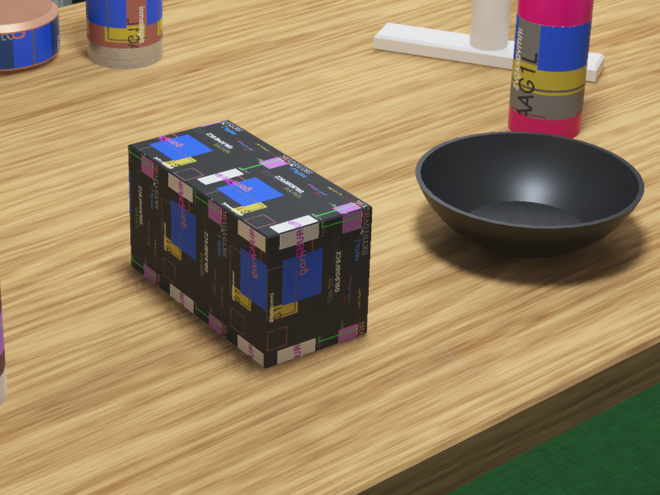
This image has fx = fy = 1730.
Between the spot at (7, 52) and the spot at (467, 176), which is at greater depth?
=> the spot at (7, 52)
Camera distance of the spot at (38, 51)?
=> 117.5 cm
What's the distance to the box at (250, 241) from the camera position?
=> 82.3 cm
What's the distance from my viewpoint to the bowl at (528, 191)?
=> 101.4 cm
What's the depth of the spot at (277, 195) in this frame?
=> 85.0 cm
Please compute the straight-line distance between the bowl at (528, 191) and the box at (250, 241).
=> 24.6 cm
